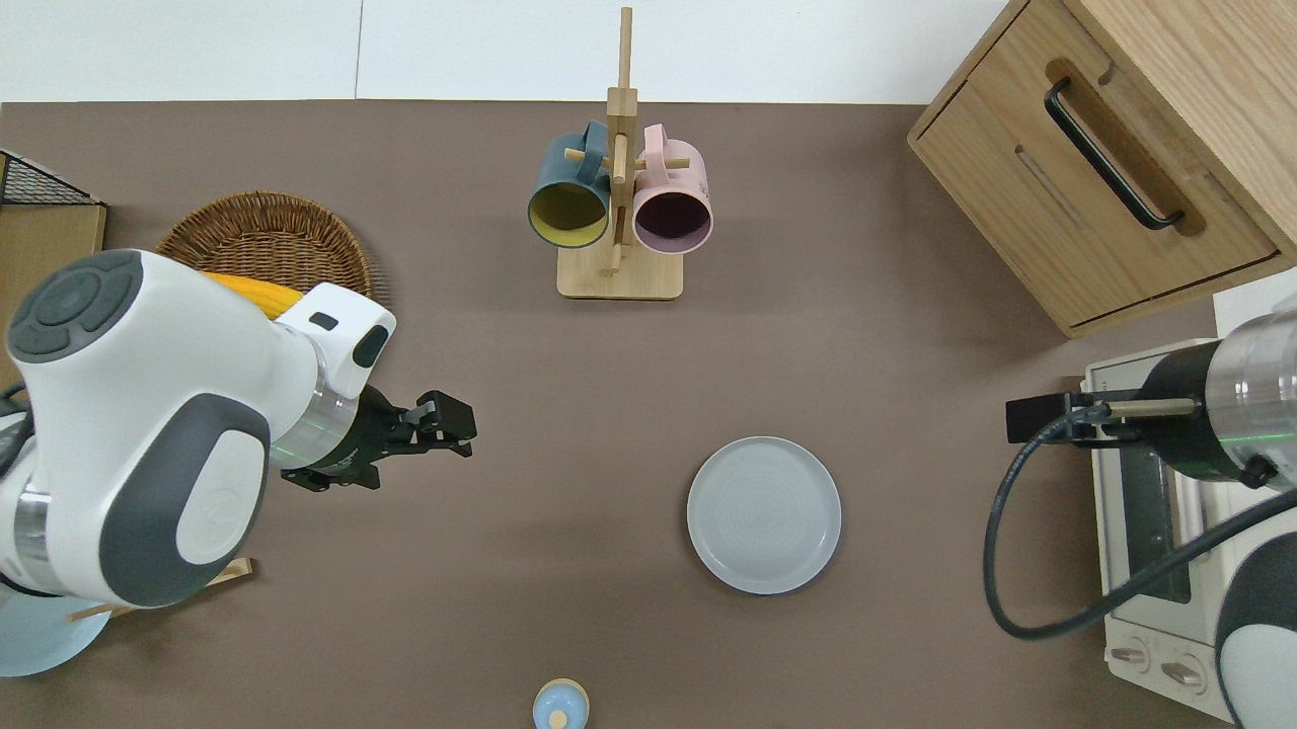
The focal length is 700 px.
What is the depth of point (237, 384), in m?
0.38
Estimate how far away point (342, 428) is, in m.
0.47
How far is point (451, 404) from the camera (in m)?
0.57
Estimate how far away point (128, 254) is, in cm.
34.4
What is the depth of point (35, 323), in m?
0.32
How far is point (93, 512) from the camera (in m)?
0.32
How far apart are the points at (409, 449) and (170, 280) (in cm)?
24.9
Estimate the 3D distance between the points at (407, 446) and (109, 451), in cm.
24.7
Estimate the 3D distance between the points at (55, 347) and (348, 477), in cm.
28.7
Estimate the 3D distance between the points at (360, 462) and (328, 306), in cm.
11.7
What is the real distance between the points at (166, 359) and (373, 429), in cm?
18.0
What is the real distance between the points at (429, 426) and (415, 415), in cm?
3.7
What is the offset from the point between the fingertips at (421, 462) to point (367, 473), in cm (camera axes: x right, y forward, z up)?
-4.5, -1.1, -0.8
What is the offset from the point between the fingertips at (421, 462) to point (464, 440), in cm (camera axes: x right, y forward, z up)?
4.8, -3.2, 2.3
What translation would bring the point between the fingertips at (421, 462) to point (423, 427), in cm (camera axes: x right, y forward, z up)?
2.1, -6.1, 3.7
